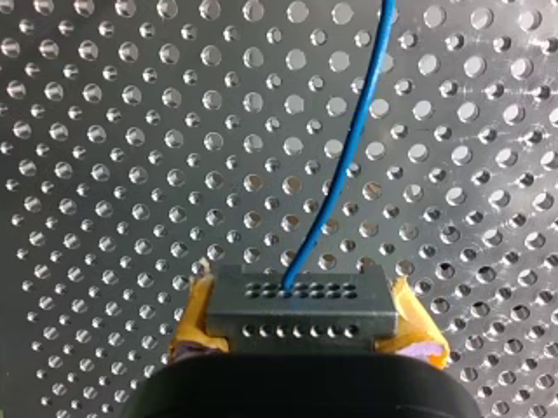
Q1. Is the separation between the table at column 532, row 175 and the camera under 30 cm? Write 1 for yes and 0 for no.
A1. 1

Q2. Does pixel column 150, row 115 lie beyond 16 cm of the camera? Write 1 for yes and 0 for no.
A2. 1

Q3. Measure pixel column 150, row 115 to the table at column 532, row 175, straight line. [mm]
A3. about 186 mm

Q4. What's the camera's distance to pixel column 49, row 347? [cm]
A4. about 31.6 cm

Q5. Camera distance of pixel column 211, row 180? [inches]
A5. about 10.6 in

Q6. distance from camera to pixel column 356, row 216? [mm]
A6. about 263 mm

